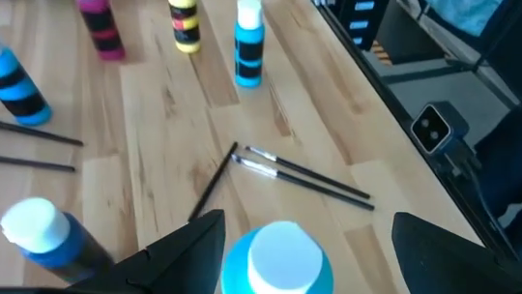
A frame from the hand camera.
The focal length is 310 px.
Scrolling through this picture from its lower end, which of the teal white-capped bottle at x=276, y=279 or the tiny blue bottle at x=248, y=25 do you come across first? the teal white-capped bottle
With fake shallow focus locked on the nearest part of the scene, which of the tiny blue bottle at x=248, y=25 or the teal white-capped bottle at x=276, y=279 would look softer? the tiny blue bottle
